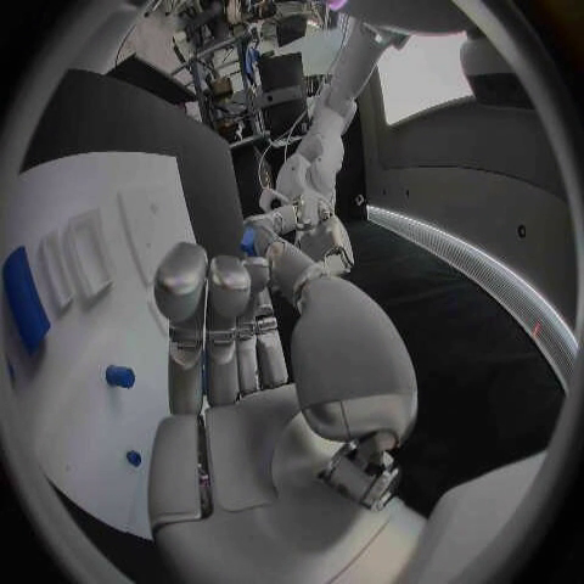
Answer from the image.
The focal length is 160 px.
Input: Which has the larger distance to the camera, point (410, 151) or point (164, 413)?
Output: Point (410, 151) is further away.
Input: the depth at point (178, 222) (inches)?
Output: 10.0 in or so.
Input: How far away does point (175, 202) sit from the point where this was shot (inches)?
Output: About 9.7 in.
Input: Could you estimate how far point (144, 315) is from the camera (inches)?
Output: The camera is 6.6 in from point (144, 315).
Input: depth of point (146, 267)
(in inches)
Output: It's about 6.9 in away.
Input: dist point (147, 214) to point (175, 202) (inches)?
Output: About 3.2 in, straight-line.
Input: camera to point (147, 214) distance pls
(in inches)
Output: 7.0 in.
